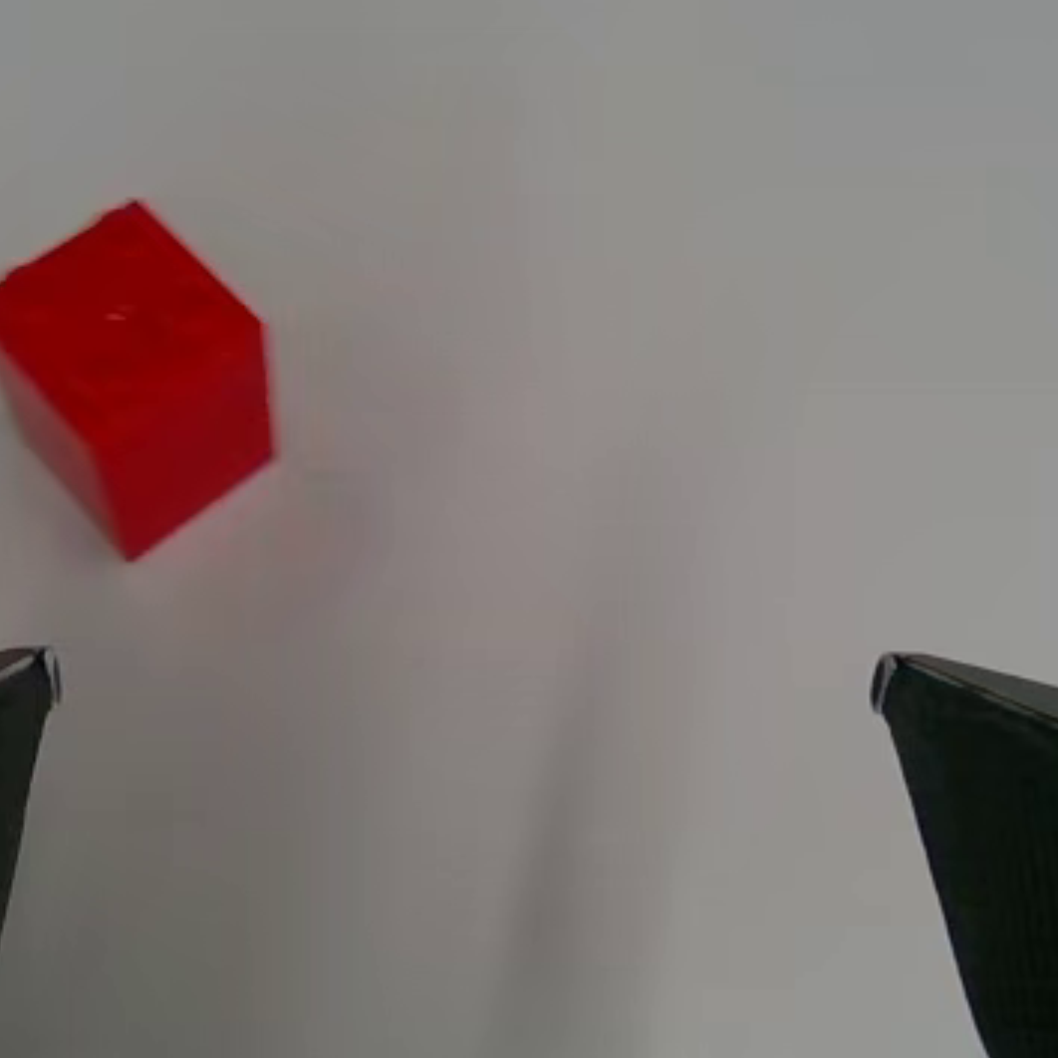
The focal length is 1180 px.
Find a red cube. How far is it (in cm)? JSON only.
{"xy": [127, 375], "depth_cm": 16.5}
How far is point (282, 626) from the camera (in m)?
0.192
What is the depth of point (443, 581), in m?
0.198
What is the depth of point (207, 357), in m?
0.166
